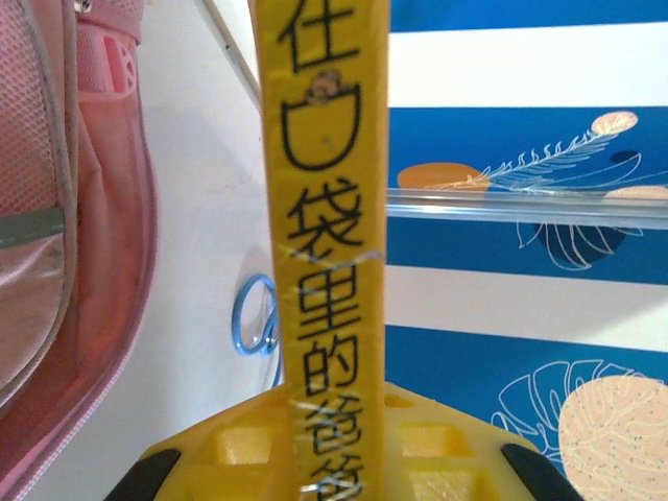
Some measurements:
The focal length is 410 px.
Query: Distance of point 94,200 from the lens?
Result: about 18.8 centimetres
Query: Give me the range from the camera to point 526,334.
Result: about 69.7 centimetres
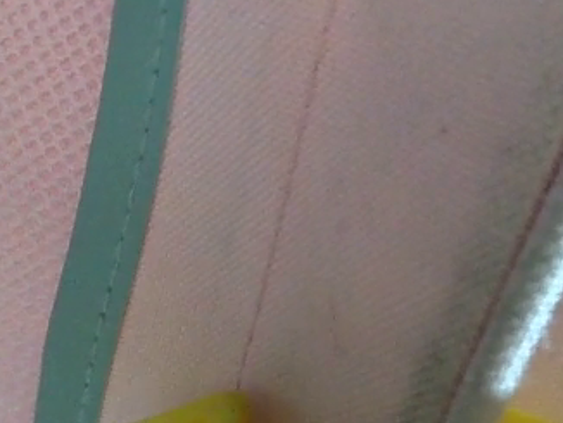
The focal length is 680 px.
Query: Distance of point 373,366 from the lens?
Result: about 7.5 centimetres
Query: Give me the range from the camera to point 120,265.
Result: about 9.9 centimetres
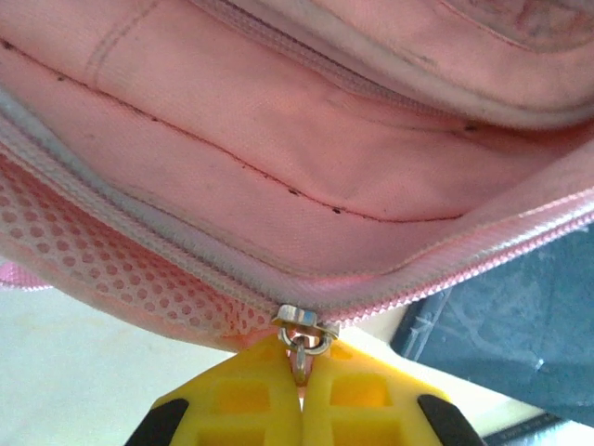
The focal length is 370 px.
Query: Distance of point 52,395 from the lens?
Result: about 13.8 centimetres
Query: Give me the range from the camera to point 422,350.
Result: about 17.0 centimetres
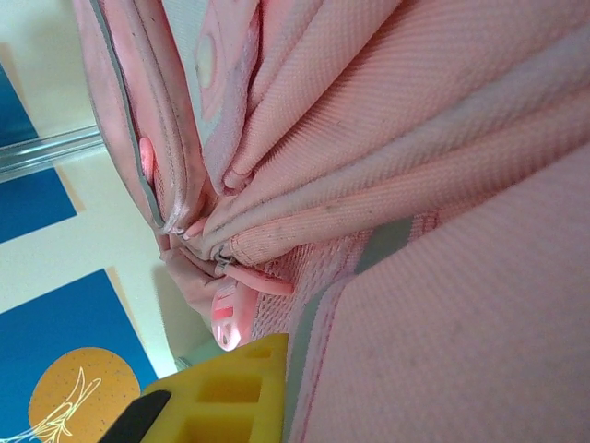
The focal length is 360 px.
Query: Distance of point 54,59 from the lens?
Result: about 47.1 centimetres
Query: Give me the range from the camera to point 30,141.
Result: about 61.8 centimetres
